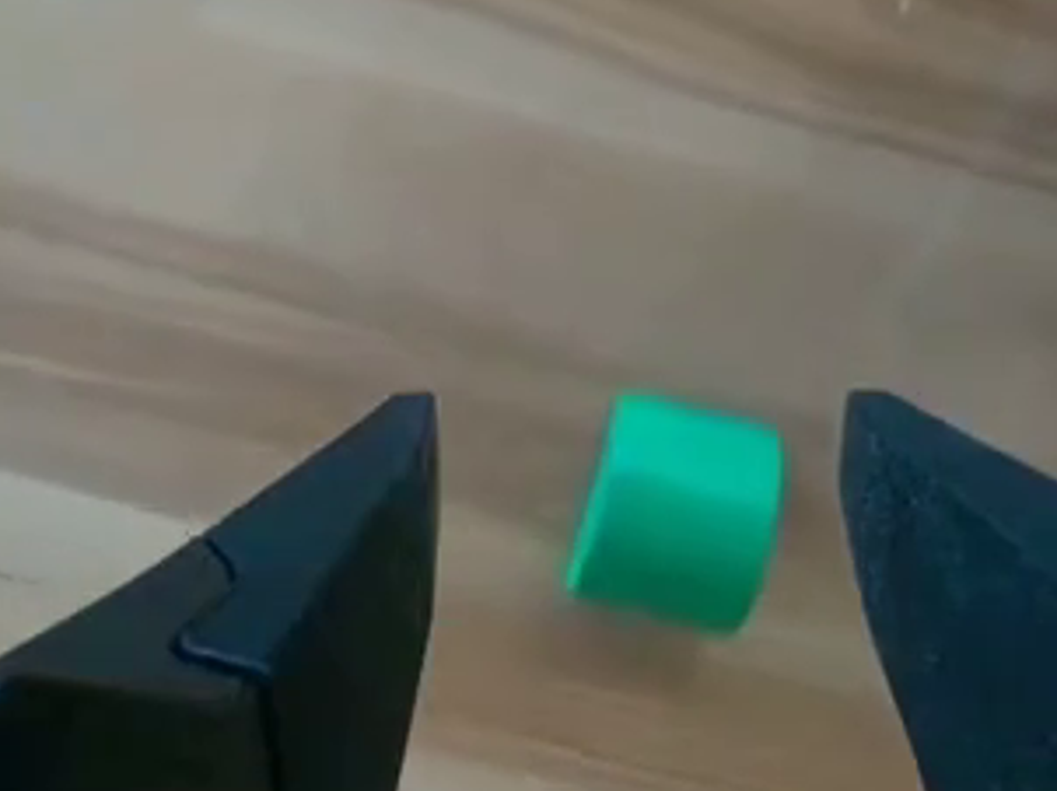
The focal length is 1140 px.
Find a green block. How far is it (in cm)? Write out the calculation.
Location: (673, 512)
Edge pixels: (656, 617), (708, 410)
Apparent size = sqrt((708 - 656)**2 + (617 - 410)**2) = 213 px
Actual size ~ 3.7 cm
Depth = focal length * actual size / apparent size = 1140 * 3.7 / 213 = 19.8 cm
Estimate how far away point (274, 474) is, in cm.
21.3
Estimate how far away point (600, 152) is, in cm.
20.7
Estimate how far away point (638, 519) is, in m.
0.194
